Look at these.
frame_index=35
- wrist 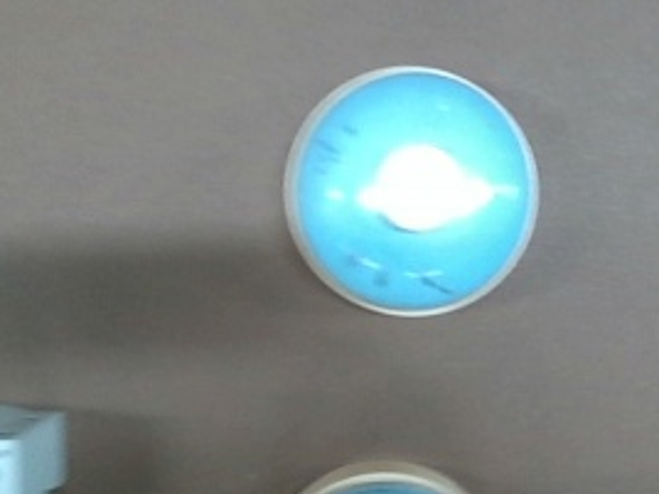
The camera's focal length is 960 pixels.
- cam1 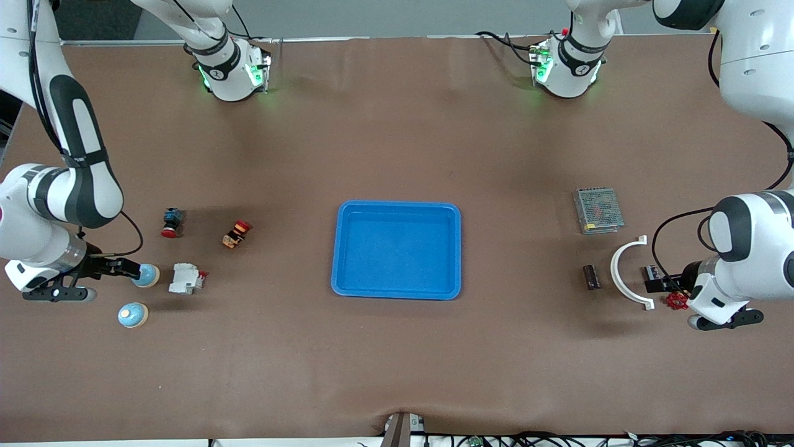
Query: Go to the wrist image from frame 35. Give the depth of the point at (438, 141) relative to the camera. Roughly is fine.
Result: The depth of the point at (438, 141) is 217 mm.
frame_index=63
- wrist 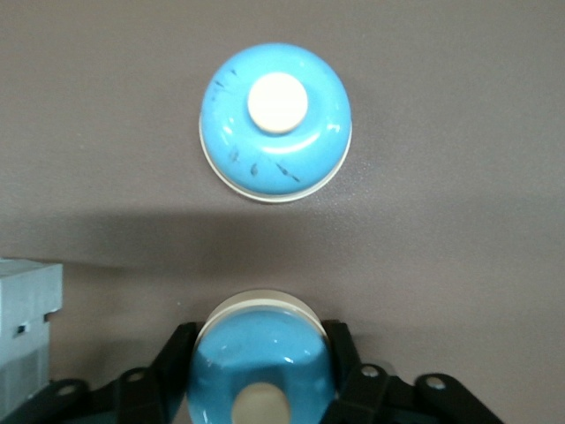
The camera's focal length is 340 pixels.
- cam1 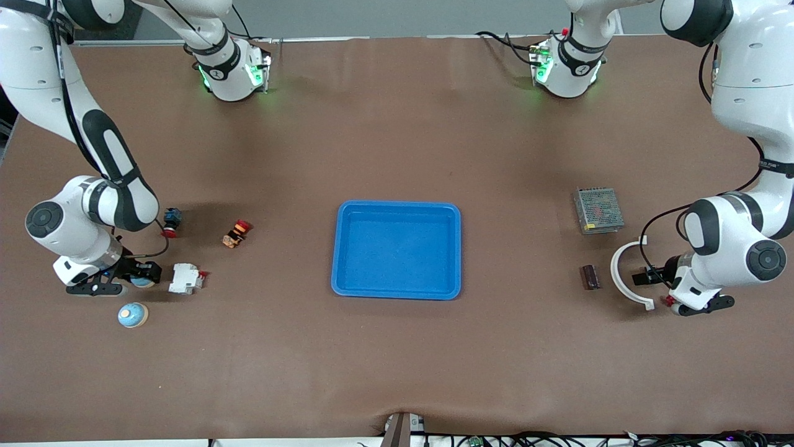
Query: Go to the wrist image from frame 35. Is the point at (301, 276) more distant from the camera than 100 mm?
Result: Yes.
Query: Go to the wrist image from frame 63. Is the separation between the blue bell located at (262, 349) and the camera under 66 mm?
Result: No.
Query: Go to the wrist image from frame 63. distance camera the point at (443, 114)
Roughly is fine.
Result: From where the picture was taken, the point at (443, 114) is about 155 mm away.
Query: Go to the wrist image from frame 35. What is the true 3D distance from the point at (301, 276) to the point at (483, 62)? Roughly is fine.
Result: The distance from the point at (301, 276) to the point at (483, 62) is 75 mm.
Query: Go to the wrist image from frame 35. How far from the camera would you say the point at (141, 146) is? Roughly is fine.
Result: From where the picture was taken, the point at (141, 146) is about 258 mm away.
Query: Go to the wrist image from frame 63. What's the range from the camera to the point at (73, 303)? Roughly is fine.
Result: The estimated depth of the point at (73, 303) from the camera is 150 mm.
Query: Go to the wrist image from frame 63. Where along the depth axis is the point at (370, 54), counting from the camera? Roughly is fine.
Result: The point at (370, 54) appears at a camera distance of 154 mm.
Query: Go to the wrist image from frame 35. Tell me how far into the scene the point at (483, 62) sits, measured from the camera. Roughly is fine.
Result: The depth of the point at (483, 62) is 253 mm.
